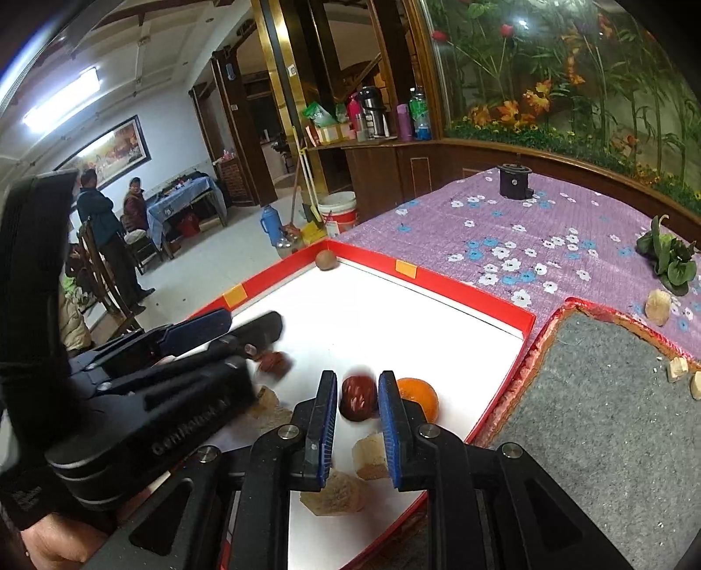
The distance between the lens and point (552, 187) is 45.4 centimeters.
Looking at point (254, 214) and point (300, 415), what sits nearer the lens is point (300, 415).
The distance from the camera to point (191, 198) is 281.6 centimeters.
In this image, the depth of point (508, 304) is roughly 19.4 centimeters.
